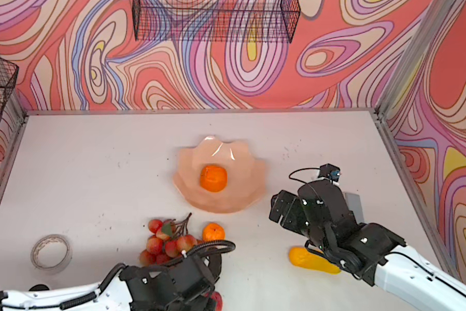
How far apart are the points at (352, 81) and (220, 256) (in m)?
0.719
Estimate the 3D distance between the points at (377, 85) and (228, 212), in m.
0.687
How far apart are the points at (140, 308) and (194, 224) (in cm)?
43.4
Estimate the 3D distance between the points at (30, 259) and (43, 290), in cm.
45.3
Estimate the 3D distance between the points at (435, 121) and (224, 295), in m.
0.729
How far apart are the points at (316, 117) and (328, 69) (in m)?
0.165
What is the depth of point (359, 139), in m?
1.177
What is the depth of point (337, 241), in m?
0.605
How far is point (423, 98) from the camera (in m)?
1.075
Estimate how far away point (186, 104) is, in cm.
126.8
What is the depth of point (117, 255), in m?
0.923
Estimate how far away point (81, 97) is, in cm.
124.1
